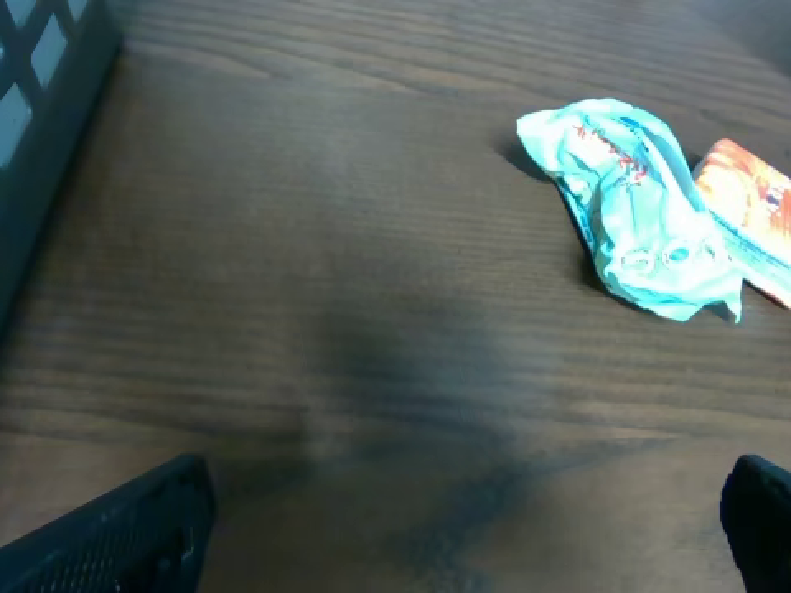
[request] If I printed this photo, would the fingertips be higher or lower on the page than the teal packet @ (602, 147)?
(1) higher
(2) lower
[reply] 2
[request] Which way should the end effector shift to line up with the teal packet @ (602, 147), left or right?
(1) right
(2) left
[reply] 1
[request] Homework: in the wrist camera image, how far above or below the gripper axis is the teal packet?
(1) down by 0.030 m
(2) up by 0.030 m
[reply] 2
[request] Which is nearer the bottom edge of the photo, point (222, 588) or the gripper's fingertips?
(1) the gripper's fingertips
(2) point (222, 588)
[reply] 2
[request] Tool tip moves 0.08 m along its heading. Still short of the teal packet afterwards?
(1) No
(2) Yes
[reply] 2
